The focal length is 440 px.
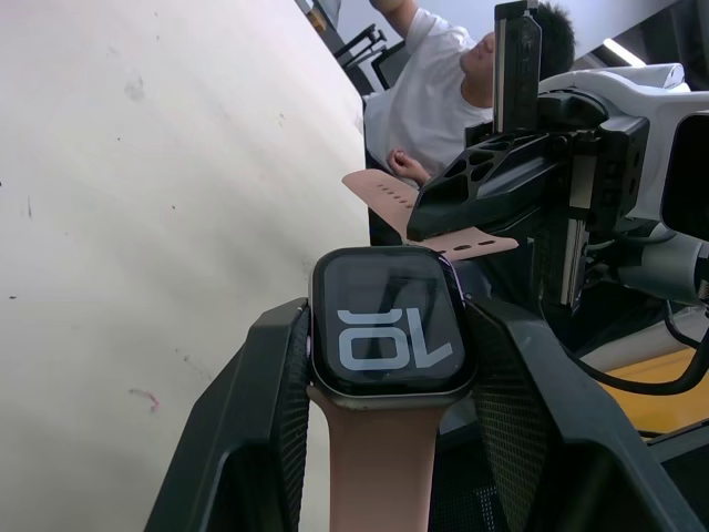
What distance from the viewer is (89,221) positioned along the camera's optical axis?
15.2cm

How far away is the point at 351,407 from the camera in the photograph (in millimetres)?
82

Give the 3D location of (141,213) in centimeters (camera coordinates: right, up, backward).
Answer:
(-8.4, 2.2, -17.4)

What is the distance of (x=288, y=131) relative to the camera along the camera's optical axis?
0.343m

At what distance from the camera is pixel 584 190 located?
15.8 centimetres

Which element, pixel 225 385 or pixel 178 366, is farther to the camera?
pixel 178 366

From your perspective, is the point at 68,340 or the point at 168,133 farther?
the point at 168,133

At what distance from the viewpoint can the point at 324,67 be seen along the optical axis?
538mm

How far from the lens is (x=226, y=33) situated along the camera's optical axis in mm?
329

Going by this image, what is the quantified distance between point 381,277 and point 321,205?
0.788 ft

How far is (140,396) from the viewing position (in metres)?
0.138

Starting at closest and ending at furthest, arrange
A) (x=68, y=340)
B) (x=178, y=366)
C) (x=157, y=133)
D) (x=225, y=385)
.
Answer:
(x=225, y=385), (x=68, y=340), (x=178, y=366), (x=157, y=133)

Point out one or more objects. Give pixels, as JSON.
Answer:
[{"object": "seated person", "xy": [438, 83]}]

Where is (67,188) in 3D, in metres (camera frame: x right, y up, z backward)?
(-0.099, 0.027, -0.150)

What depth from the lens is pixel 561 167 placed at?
0.156 meters

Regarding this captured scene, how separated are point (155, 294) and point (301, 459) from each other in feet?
0.341

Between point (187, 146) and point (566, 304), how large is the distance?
19.6 centimetres

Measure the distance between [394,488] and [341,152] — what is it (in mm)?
385
